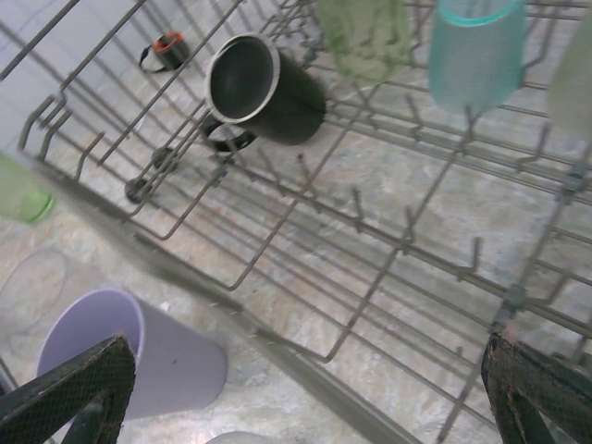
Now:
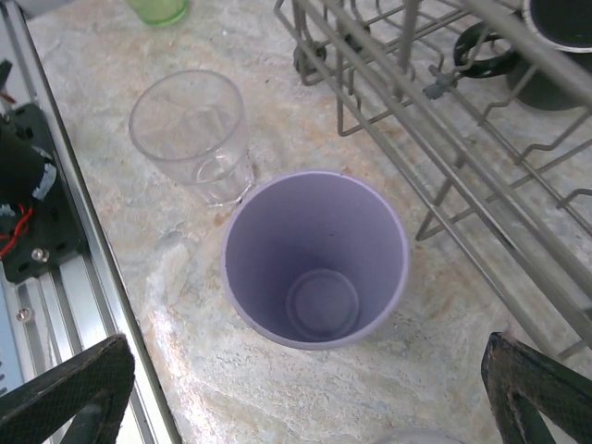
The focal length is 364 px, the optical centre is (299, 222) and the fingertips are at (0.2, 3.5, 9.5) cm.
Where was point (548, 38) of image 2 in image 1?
[230, 117]
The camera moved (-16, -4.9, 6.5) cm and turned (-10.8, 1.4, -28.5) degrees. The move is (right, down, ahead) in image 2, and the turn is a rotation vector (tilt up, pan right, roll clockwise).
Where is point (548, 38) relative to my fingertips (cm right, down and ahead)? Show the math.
Match in image 1: (230, 117)
Lens distortion: small
Corrected for the turn = (230, 117) rotated by (10.8, -1.4, 28.5) degrees = (296, 15)
Shift in x = 296 − 548 = -252 px
Pixels from centre = 296 − 299 = -3 px
Depth = (focal length × move right − pixels from centre × move ahead) / shift = (364 × (-16) − (-3) × 6.5) / (-252) = (-5824 − (-19.5)) / (-252) = -5804.5 / (-252) = 23.0 cm
Right of the camera ≈ 16.0 cm
Down from the camera ≈ -11.8 cm
Offset = (right, down, depth) − fingertips = (16.0, -11.8, 23.0) − (0.2, 3.5, 9.5) = (15.8, -15.3, 13.5) cm
Between the fingers? no
